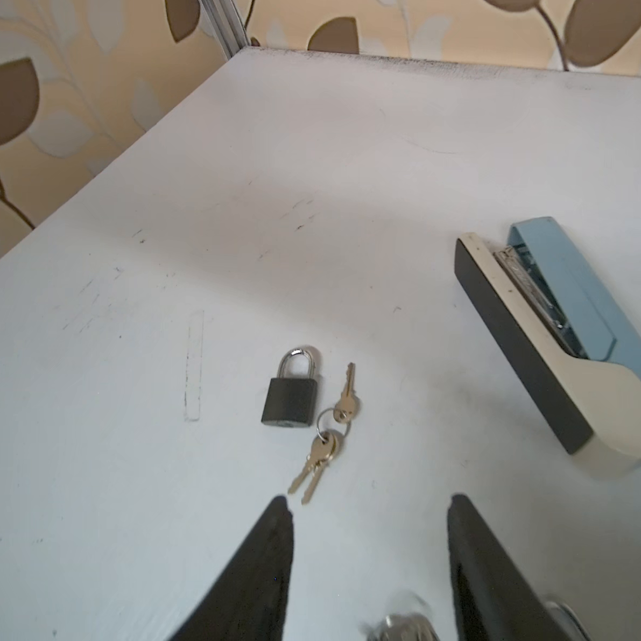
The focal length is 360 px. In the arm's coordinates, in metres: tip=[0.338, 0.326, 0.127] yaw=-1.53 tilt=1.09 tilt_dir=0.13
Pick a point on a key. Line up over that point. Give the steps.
Key: at (345, 408)
Spot straight below the gripper: (407, 547)
Offset right in the picture ≈ -0.034 m
Offset up in the picture ≈ 0.071 m
Picture right, in the arm's axes = (cos(yaw), sin(yaw)) = (cos(-1.53), sin(-1.53)) = (0.041, -0.999)
Picture up, in the arm's axes = (-sin(yaw), cos(yaw)) = (0.999, 0.041)
Move = offset right × picture right + offset up × picture up = -0.034 × (0.041, -0.999) + 0.071 × (0.999, 0.041) = (0.070, 0.037) m
Goal = tip + move = (0.338, 0.326) + (0.070, 0.037) = (0.408, 0.363) m
Distance to move = √(0.070² + 0.037²) = 0.079 m
Lined up before moving (within 0.02 m)? 0.079 ≥ 0.02, so no
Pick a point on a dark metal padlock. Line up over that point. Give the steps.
Dark metal padlock: at (291, 393)
Spot straight below the gripper: (407, 547)
Offset right in the picture ≈ -0.069 m
Offset up in the picture ≈ 0.081 m
Picture right, in the arm's axes = (cos(yaw), sin(yaw)) = (cos(-1.53), sin(-1.53)) = (0.041, -0.999)
Picture up, in the arm's axes = (-sin(yaw), cos(yaw)) = (0.999, 0.041)
Move = offset right × picture right + offset up × picture up = -0.069 × (0.041, -0.999) + 0.081 × (0.999, 0.041) = (0.078, 0.072) m
Goal = tip + move = (0.338, 0.326) + (0.078, 0.072) = (0.416, 0.398) m
Distance to move = √(0.078² + 0.072²) = 0.106 m
Lined up before moving (within 0.02 m)? 0.106 ≥ 0.02, so no
